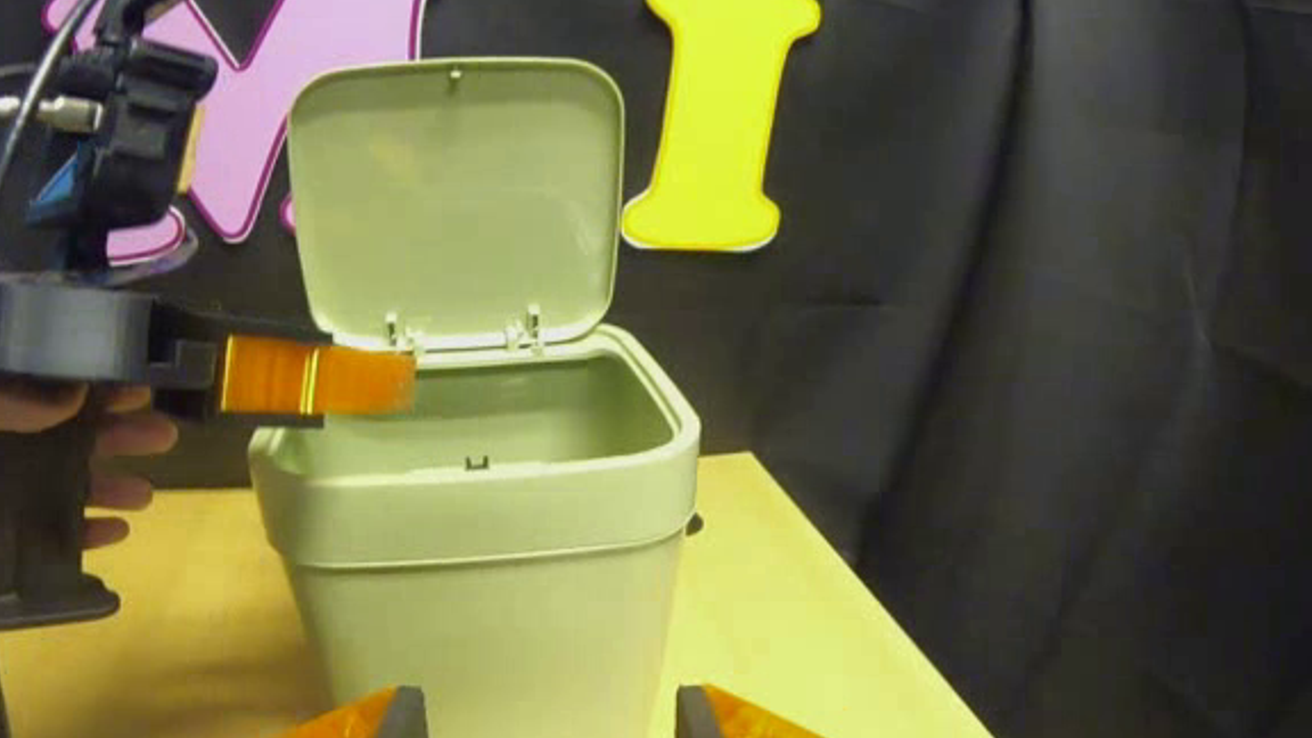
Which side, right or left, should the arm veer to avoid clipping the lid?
Right
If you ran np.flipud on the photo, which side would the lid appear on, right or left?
Left
